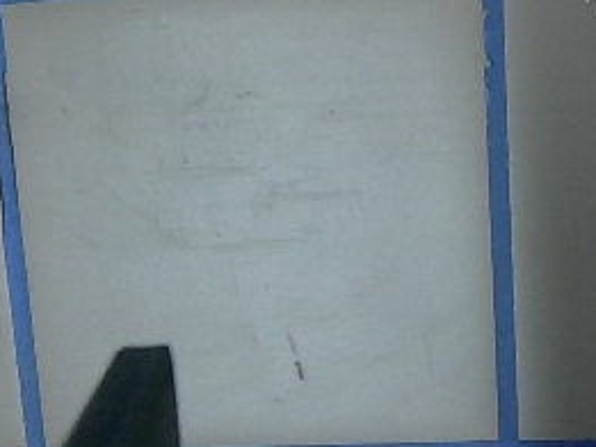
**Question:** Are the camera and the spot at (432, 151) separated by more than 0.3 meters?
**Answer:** Yes.

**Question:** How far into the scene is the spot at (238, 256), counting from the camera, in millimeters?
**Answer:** Roughly 531 millimeters.

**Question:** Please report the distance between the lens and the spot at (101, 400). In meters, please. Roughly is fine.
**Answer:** Close to 0.13 meters.

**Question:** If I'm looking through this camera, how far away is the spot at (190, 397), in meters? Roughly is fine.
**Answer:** Roughly 0.55 meters from the viewpoint.

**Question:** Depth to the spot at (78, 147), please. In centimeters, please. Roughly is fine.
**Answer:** Maybe 53 centimeters.

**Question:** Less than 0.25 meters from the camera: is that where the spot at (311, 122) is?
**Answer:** No.

